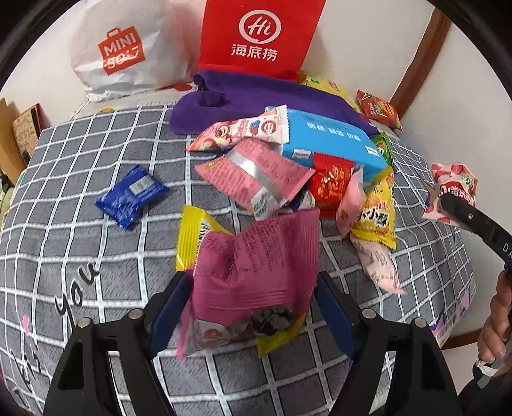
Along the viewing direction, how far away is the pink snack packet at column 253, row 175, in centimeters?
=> 15.5 centimeters
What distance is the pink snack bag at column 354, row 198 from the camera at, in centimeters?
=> 16.3 centimeters
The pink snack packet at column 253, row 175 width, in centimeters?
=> 7.0 centimeters
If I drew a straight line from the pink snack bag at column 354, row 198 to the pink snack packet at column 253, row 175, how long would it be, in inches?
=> 3.7 inches
